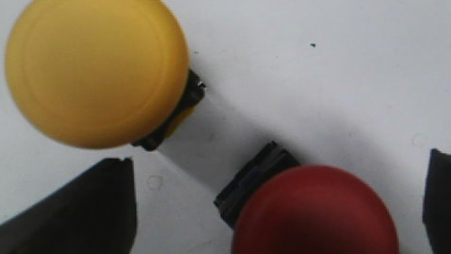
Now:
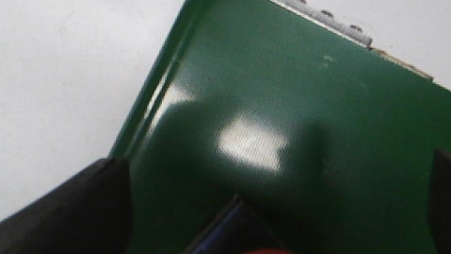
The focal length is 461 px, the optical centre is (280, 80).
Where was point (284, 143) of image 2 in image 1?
out of view
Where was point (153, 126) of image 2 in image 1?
out of view
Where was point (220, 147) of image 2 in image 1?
out of view
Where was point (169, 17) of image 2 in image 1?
out of view
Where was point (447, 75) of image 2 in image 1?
out of view
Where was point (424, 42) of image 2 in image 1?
out of view
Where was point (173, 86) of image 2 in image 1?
out of view
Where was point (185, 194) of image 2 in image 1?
out of view
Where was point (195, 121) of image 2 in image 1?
out of view
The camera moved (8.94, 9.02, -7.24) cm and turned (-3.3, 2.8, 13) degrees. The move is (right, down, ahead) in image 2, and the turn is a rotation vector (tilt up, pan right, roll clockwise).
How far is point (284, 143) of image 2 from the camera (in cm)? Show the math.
Match in image 1: out of view, so can't triangulate
Depth by eye ≈ 19.1 cm
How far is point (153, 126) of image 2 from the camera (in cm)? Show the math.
Match in image 1: out of view, so can't triangulate
Depth by eye ≈ 18.4 cm
